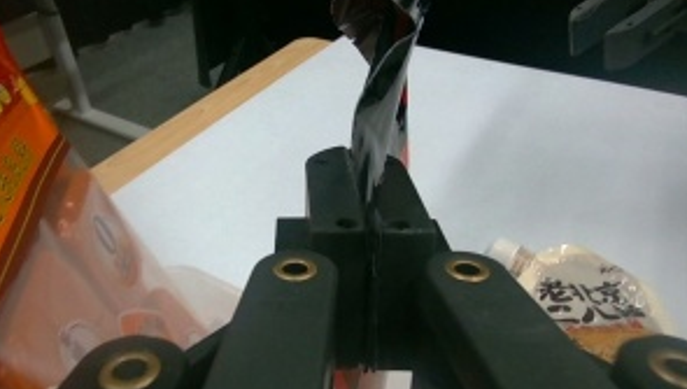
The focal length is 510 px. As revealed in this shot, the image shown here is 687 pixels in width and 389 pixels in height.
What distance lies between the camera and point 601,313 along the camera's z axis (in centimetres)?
33.0

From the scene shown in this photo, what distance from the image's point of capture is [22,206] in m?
0.16

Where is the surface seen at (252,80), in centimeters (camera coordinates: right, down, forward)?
(-11.5, -14.4, 63.6)

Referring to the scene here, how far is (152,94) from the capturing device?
1951mm

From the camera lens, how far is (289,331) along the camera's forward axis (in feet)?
0.21

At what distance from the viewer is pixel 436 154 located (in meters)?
0.49

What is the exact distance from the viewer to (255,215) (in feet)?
1.36

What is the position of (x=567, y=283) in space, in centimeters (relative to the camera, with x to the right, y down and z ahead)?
(15.1, 6.0, 34.8)

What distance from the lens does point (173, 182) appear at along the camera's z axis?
0.45 m

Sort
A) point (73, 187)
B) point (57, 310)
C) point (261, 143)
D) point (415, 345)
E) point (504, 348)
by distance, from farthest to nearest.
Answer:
point (261, 143) → point (73, 187) → point (57, 310) → point (415, 345) → point (504, 348)

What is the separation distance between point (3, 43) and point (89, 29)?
2340 mm

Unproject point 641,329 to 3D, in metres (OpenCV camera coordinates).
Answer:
(0.179, 0.081, 0.310)

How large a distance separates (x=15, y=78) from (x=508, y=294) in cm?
22.1

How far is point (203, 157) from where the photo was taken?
18.85 inches

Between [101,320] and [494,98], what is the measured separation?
1.637 ft

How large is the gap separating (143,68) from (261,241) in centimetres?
201.5

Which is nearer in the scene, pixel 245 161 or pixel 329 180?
pixel 329 180

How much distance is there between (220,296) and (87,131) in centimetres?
173.4

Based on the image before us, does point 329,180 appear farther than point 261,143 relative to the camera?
No

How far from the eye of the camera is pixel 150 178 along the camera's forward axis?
45.1 centimetres

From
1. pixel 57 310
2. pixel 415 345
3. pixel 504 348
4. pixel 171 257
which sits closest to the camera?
pixel 504 348

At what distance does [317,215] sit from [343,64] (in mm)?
579

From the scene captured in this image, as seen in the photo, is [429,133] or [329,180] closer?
[329,180]
